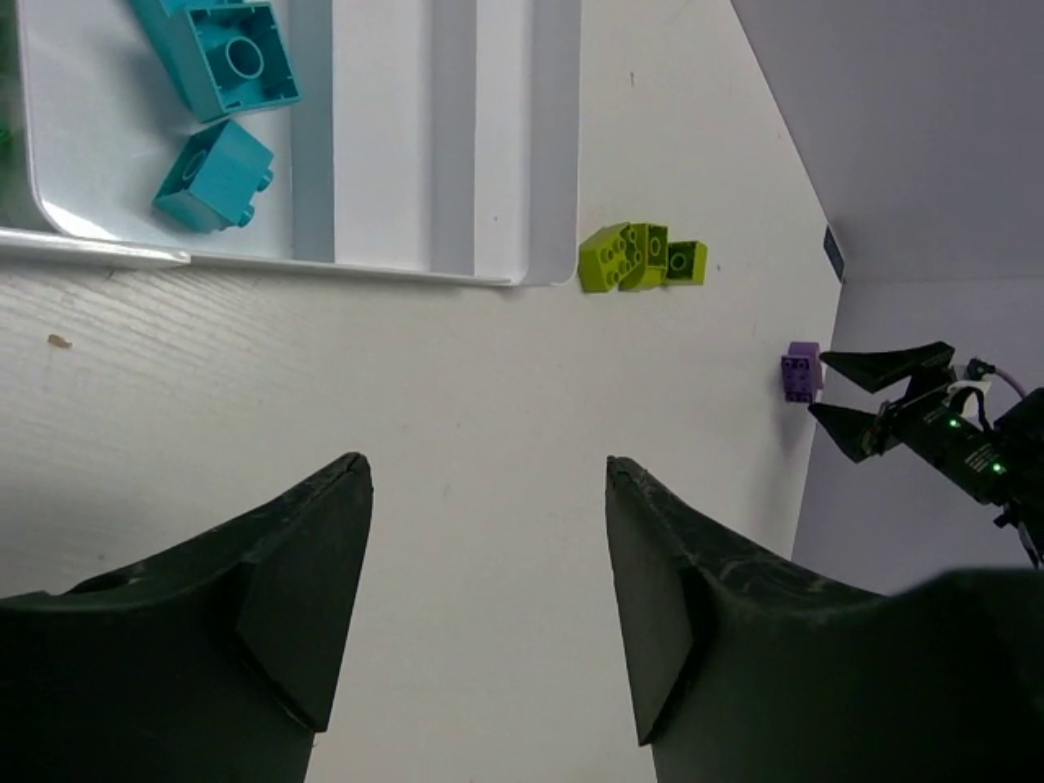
A robot ignoring depth compares the image sizes of the purple brick at pixel (x=803, y=371) and the green brick at pixel (x=687, y=261). Would it overestimate or underestimate the true size of the purple brick at pixel (x=803, y=371) relative to the green brick at pixel (x=687, y=261)?
A. underestimate B. overestimate
Answer: A
Which wording, farther from or closer to, turns 'the green brick at pixel (x=687, y=261) is ___ the lens than the purple brick at pixel (x=803, y=371)' into a correct statement?
A. farther from B. closer to
Answer: B
Relative to the green brick at pixel (x=687, y=261), is the camera's pointing error a leftward one?
A. yes B. no
Answer: A
